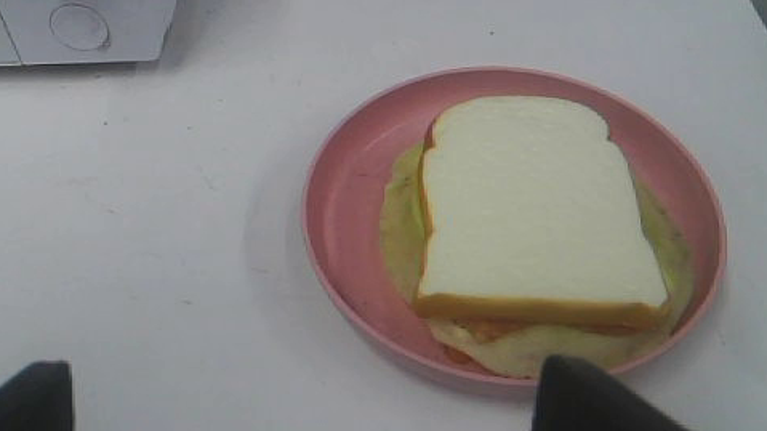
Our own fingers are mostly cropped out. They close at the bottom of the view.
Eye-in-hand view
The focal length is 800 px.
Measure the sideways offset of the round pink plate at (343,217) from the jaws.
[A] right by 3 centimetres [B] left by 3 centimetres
A
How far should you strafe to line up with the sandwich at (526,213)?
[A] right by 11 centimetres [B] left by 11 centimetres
A
